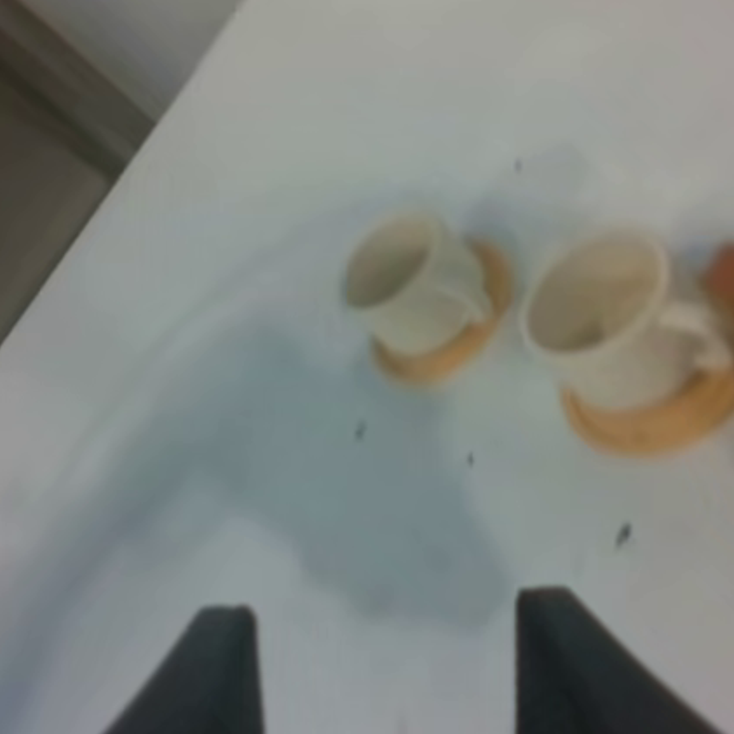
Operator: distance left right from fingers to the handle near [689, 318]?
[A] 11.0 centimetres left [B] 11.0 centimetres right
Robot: [B] 11.0 centimetres right
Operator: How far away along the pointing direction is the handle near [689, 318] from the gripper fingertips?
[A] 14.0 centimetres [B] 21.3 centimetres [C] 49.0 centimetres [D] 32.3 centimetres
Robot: [B] 21.3 centimetres
